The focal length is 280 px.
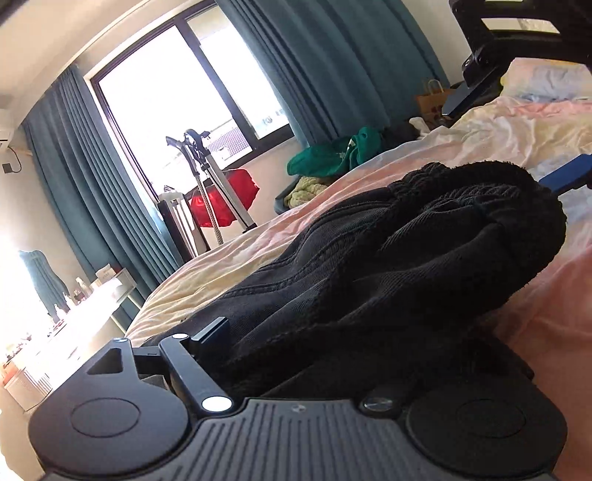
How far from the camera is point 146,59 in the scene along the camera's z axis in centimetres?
151.4

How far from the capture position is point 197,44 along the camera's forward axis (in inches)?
59.03

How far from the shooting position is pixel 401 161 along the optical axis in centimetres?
59.5

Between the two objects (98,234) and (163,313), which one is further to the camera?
(98,234)

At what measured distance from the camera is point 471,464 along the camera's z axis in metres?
0.035

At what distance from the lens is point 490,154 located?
448mm

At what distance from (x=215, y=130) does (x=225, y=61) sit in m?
0.544

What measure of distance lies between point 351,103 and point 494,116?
1.160 m

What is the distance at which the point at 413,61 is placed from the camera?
1.500 m

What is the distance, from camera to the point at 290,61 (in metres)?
1.431

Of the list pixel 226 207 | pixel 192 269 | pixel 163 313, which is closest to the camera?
pixel 163 313

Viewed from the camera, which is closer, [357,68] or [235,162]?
[357,68]

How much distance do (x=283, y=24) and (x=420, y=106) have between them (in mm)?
1051

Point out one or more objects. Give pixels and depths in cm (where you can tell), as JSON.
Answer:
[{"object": "black garment", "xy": [424, 259]}, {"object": "garment steamer stand", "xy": [227, 190], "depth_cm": 120.7}, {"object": "dresser", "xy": [74, 315], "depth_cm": 108.5}, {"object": "pastel bed sheet", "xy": [500, 128], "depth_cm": 51.6}]

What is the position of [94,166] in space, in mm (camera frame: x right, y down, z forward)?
(-1477, -662, 1502)

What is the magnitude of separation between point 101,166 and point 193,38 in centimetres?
117.8

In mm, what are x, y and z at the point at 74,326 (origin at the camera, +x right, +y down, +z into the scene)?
(-1165, 349, 1045)

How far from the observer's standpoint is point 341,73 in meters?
1.496
